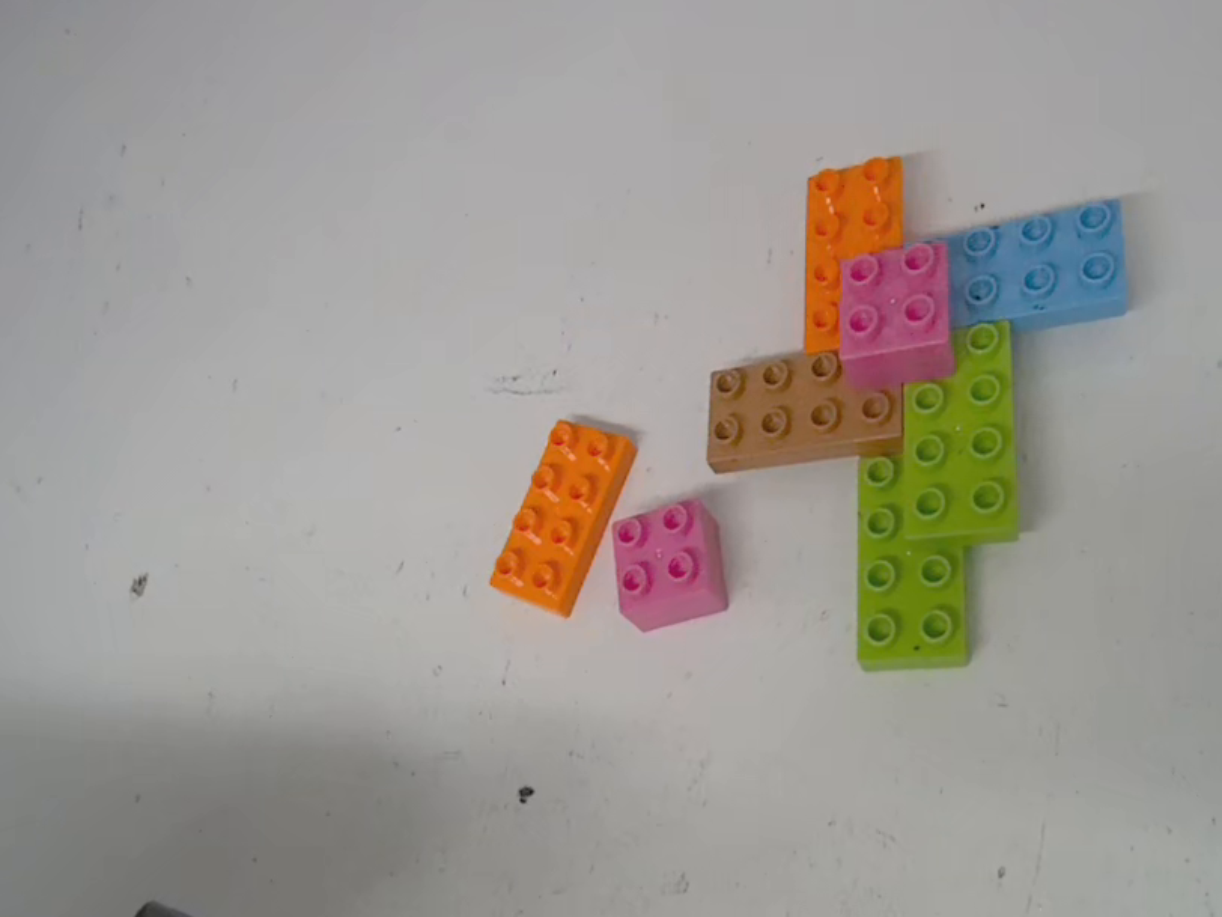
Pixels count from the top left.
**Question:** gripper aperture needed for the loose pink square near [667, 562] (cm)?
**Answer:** 3.3 centimetres

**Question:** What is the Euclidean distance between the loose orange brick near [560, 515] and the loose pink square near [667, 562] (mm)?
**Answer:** 49 millimetres

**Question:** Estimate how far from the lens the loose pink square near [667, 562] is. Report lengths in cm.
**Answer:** 31.2 centimetres

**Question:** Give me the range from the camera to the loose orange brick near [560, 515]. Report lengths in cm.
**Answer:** 34.5 centimetres

